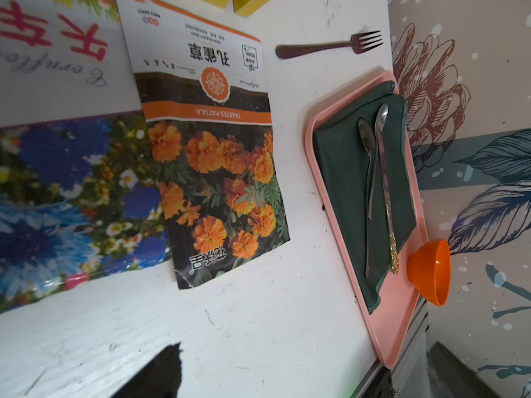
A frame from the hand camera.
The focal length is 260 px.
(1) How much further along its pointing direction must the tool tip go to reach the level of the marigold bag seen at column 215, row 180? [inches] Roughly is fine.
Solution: 5
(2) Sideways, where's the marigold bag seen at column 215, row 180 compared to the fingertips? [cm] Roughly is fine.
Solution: 7 left
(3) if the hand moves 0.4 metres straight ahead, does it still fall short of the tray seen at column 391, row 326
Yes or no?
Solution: No
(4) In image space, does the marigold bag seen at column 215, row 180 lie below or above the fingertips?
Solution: Above
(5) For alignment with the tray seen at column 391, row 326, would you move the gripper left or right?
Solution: right
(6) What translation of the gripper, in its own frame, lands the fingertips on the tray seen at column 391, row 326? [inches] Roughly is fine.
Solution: 6 right, then 11 down, then 9 forward
